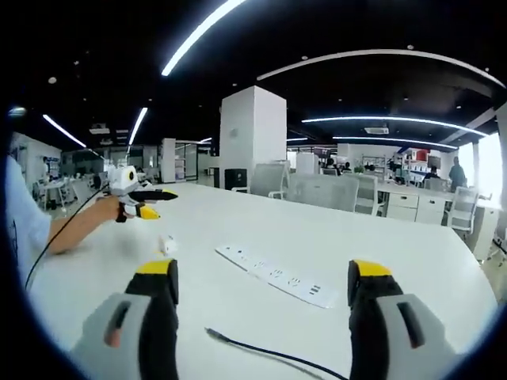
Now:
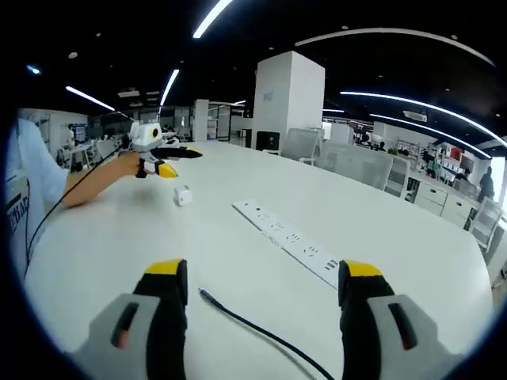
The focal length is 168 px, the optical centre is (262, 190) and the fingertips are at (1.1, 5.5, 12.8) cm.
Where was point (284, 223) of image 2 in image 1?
[266, 261]
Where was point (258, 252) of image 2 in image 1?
[248, 290]
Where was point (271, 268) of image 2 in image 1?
[262, 302]
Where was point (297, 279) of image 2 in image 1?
[288, 307]
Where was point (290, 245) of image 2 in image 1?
[275, 280]
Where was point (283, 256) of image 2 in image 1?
[271, 290]
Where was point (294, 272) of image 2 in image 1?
[283, 302]
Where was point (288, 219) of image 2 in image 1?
[269, 256]
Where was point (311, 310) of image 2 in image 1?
[307, 330]
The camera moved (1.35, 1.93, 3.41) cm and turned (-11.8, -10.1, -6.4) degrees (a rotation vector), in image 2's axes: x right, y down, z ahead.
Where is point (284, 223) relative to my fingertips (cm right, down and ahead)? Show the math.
In image 1: (266, 261)
Lens distortion: small
Without the rotation = (266, 261) rotated by (11.8, 10.1, 6.4) degrees = (289, 225)
Shift in x = 289 - 284 = 5 px, too small to triangulate
Estimated depth ≈ 33.8 cm
Right of the camera ≈ 4.6 cm
Down from the camera ≈ 6.8 cm
Offset = (right, down, depth) - fingertips = (4.6, 6.8, 33.8) - (1.1, 5.5, 12.8) = (3.5, 1.3, 21.0) cm
If I closed now, would that point be between the fingertips? no
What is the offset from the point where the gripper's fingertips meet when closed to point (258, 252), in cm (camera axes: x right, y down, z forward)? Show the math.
In image 1: (248, 290)
Lens distortion: too large to triangulate
Estimated depth ≈ 25.1 cm
Right of the camera ≈ -0.6 cm
Down from the camera ≈ 9.8 cm
Offset = (right, down, depth) - fingertips = (-0.6, 9.8, 25.1) - (1.1, 5.5, 12.8) = (-1.7, 4.3, 12.3) cm
If I closed now, would that point be between the fingertips? no
